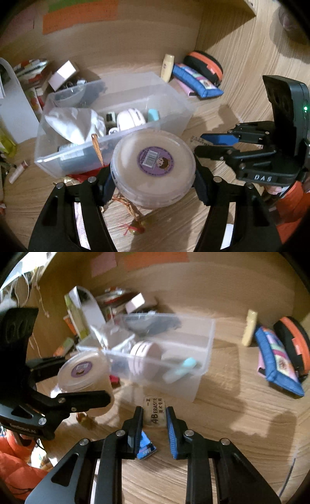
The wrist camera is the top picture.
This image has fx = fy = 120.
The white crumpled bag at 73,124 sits 13 centimeters from the camera.
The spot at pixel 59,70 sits 18 centimeters from the camera.
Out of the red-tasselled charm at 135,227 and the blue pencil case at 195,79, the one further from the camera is the blue pencil case.
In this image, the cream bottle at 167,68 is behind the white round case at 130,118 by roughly 17 centimeters.
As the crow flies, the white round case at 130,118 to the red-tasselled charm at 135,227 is 17 centimeters.
